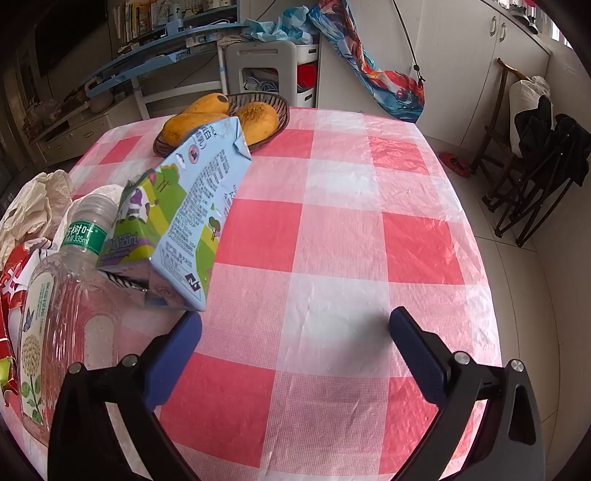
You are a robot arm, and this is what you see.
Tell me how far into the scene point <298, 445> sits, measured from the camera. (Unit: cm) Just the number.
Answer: 7.4
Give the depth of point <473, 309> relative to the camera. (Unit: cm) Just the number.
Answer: 10.8
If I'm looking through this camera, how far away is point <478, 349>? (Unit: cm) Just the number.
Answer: 9.2
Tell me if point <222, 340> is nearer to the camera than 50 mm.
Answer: nope
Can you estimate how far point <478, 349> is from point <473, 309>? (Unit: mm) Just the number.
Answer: 27
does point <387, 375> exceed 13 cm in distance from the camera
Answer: nope
